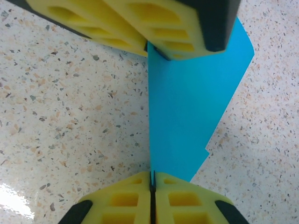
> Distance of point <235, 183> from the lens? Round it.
0.13 metres
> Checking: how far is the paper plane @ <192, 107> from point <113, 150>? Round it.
0.06 metres
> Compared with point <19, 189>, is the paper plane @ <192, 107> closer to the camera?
nope
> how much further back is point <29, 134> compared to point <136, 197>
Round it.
0.03 metres
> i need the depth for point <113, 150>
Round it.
0.11 metres
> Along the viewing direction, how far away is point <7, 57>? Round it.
0.10 metres
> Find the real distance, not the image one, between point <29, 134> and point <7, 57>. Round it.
0.04 metres
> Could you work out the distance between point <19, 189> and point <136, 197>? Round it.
0.07 metres
